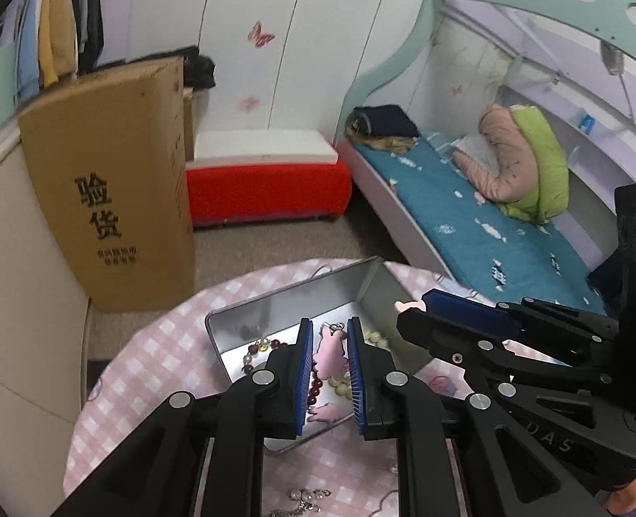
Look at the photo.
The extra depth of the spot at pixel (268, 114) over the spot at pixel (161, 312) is 297 mm.
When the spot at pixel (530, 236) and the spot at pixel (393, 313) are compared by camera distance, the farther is the spot at pixel (530, 236).
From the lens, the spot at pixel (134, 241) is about 694 mm away.
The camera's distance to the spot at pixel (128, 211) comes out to 619 mm.
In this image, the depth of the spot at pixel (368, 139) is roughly 1226 mm.
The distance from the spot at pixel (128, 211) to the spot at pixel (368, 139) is 1076 mm.
